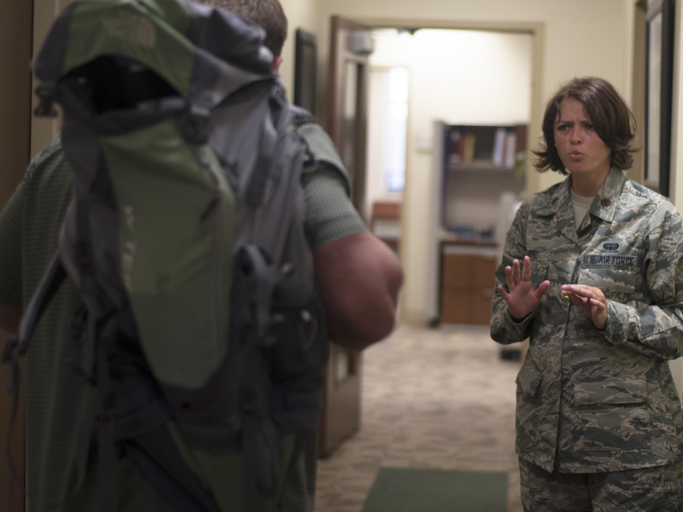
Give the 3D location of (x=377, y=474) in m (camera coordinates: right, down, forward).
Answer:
(0.17, 1.02, 4.64)

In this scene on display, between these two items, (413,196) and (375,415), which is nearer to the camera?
(375,415)

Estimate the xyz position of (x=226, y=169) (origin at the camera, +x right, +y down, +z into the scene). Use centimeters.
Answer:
(-14, -10, 119)

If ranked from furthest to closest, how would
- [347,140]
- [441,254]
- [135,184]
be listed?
[441,254] > [347,140] > [135,184]

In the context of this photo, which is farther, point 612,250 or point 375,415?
point 375,415

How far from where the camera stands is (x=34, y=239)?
1.36 meters

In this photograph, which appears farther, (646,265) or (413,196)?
(413,196)

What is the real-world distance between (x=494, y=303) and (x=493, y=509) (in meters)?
1.86

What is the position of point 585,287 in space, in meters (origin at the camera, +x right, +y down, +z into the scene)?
(0.55, 0.07, 2.19)

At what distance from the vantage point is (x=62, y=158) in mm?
1346

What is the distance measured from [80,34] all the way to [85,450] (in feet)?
1.64

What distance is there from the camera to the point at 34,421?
1.30 metres

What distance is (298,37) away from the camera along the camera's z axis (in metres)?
4.88

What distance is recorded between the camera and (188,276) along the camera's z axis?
45.3 inches

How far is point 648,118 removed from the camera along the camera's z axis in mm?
3422

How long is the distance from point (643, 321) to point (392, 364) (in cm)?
517

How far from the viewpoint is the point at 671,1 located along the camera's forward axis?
300cm

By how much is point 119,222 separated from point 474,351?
268 inches

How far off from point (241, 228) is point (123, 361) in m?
0.22

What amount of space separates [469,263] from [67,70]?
7.64 meters

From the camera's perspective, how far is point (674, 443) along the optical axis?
89.5 inches

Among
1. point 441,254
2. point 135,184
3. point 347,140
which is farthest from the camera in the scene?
point 441,254

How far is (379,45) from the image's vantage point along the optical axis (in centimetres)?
913
